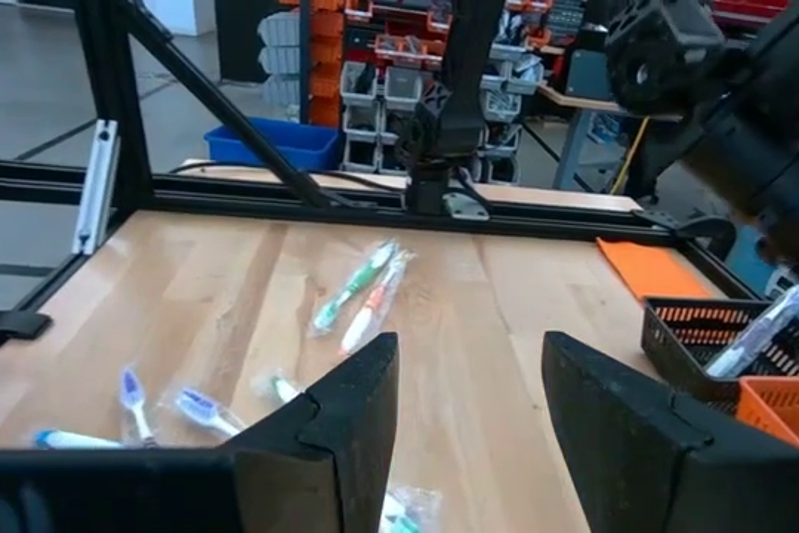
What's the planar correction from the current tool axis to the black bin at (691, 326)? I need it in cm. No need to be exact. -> To line the gripper up with the black bin at (691, 326) in its own frame, it should move 25 cm to the right and 16 cm down.
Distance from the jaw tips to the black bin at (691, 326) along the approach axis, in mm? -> Roughly 320 mm.
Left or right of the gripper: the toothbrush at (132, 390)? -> left
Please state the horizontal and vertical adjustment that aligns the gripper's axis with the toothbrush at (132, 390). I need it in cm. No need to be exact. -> The gripper should go 21 cm to the left and 14 cm down.
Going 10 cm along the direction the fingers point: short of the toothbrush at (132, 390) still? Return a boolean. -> true
